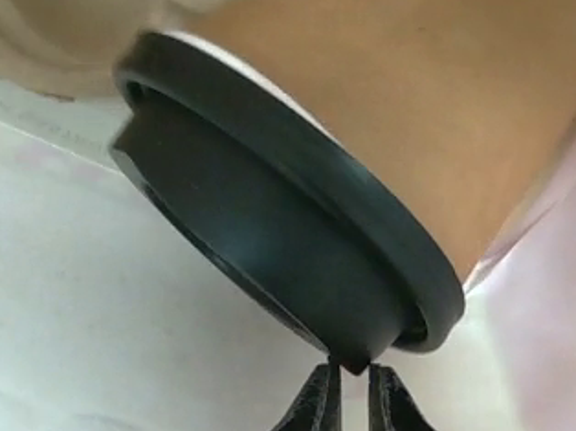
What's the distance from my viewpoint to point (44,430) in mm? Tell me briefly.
Looking through the camera, point (44,430) is about 310 mm away.
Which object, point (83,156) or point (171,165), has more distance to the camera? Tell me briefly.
From the camera's viewpoint, the farther of point (83,156) and point (171,165) is point (83,156).
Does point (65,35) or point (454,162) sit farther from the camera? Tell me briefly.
For point (65,35) versus point (454,162), the deeper object is point (65,35).
